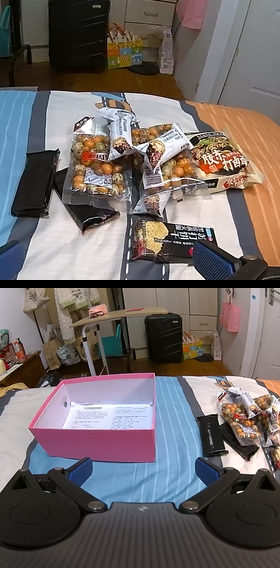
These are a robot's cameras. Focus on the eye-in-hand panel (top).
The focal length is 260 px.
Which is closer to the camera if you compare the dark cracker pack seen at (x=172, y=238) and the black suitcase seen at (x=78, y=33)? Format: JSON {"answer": "dark cracker pack"}
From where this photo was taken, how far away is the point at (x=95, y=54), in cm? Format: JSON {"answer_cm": 161.8}
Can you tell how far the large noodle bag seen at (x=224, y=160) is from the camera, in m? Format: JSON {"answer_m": 0.409}
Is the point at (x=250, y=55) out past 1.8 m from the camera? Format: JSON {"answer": false}
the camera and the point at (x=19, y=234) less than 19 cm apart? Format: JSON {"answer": false}
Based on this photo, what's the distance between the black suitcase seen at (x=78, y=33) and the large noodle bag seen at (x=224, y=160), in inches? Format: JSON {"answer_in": 54.1}
